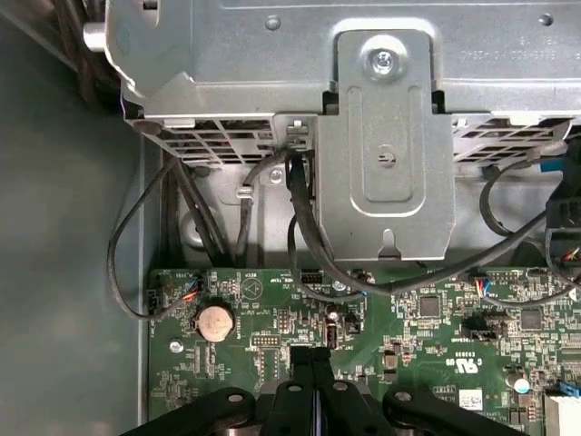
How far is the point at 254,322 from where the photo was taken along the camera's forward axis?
0.208 m

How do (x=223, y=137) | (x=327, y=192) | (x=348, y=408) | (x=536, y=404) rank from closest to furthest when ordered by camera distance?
(x=348, y=408) → (x=327, y=192) → (x=223, y=137) → (x=536, y=404)

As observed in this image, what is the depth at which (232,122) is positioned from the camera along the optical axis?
142 mm

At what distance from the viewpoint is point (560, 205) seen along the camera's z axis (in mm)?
156

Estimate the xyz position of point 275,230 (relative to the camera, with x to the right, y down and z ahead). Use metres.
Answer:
(-0.008, 0.005, 0.225)

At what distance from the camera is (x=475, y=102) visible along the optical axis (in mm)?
132

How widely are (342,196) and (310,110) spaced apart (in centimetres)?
3.4

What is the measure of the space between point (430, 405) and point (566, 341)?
15.6cm

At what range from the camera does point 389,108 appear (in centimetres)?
12.9

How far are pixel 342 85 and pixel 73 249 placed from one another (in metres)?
0.123

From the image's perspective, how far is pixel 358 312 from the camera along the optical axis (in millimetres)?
207

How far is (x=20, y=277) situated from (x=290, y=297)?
0.427ft

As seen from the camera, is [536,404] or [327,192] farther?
[536,404]

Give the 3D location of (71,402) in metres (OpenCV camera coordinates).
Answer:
(-0.086, 0.072, 0.141)

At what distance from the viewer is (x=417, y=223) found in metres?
0.127

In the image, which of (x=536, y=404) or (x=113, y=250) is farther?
(x=536, y=404)

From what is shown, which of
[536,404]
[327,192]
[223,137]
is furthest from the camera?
[536,404]

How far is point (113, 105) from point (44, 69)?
0.034 m

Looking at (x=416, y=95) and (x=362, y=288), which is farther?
(x=362, y=288)

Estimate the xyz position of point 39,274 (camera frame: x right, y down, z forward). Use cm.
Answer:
(-8.7, 1.8, 12.4)

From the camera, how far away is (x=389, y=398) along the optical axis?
0.334ft

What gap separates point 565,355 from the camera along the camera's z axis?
20.3cm

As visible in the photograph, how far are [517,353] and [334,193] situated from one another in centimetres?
16.2
